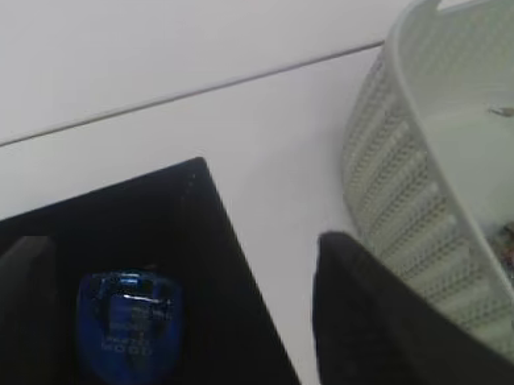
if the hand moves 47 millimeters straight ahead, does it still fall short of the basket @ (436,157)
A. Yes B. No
A. Yes
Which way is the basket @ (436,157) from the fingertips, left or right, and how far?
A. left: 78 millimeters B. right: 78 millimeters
B. right: 78 millimeters
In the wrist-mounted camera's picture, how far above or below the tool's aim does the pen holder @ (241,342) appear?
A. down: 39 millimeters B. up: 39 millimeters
A. down: 39 millimeters
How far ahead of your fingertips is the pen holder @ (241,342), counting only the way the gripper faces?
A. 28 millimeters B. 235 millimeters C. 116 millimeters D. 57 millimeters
A. 28 millimeters
